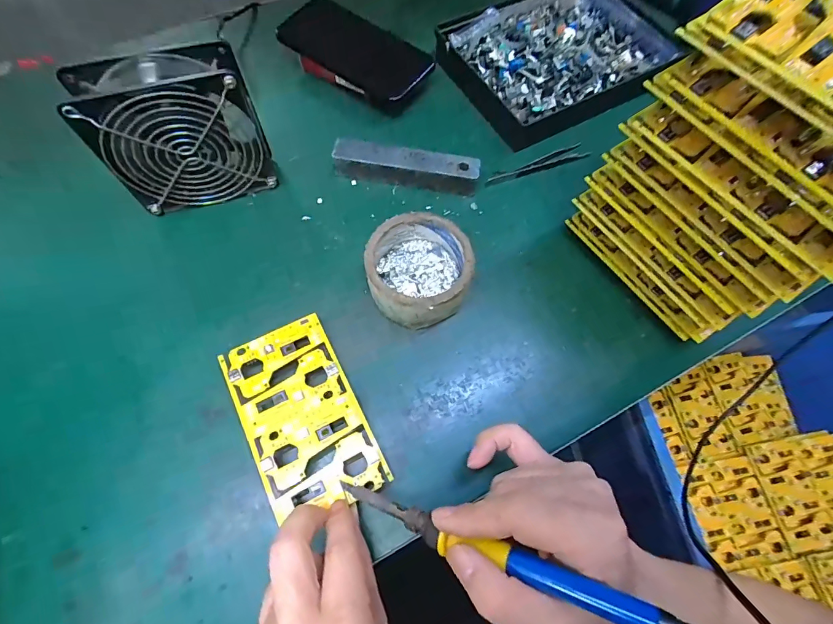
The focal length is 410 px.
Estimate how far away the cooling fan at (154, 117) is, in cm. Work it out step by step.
Edge pixels: (58, 113), (243, 77)
Actual span across the view ~ 15.8 cm
Span in the image = sqrt((243 - 58)**2 + (113 - 77)**2) = 188 px
Distance from the camera = focal length * actual span / span in the image = 410 * 15.8 / 188 = 34.5 cm
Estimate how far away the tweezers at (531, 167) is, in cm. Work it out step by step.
Edge pixels: (485, 185), (588, 152)
Actual span across the view ~ 11.0 cm
Span in the image = sqrt((588 - 485)**2 + (185 - 152)**2) = 108 px
Distance from the camera = focal length * actual span / span in the image = 410 * 11.0 / 108 = 41.8 cm
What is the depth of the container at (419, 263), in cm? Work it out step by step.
Edge pixels: (419, 212), (419, 329)
Actual span across the view ~ 9.8 cm
Span in the image = 329 - 212 = 117 px
Distance from the camera = focal length * actual span / span in the image = 410 * 9.8 / 117 = 34.3 cm
